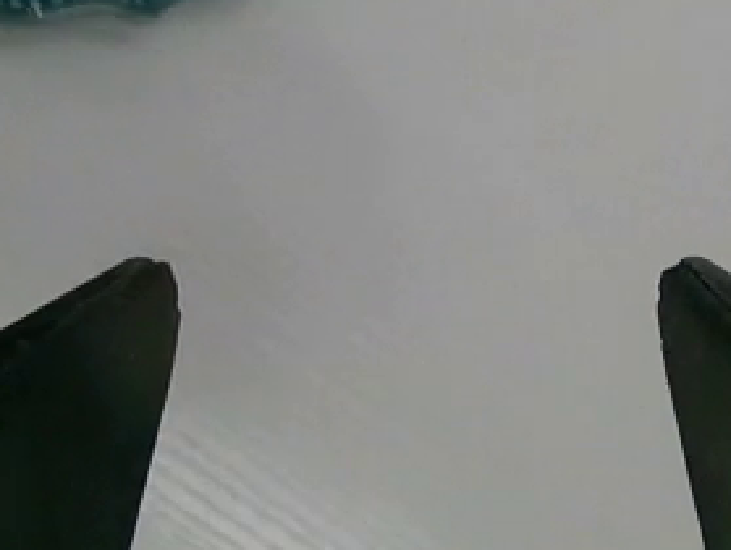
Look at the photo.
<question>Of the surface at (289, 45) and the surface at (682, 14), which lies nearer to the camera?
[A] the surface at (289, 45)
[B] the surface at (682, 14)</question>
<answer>A</answer>
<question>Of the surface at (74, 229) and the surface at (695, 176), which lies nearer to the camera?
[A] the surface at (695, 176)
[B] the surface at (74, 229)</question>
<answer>B</answer>
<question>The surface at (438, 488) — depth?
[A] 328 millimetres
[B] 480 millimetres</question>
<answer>A</answer>
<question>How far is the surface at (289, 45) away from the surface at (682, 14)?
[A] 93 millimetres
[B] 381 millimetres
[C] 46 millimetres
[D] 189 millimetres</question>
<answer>D</answer>
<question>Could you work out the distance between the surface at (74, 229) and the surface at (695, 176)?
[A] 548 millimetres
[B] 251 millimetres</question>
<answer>B</answer>
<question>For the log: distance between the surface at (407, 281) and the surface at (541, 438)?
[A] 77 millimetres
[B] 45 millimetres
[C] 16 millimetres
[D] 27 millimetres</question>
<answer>A</answer>
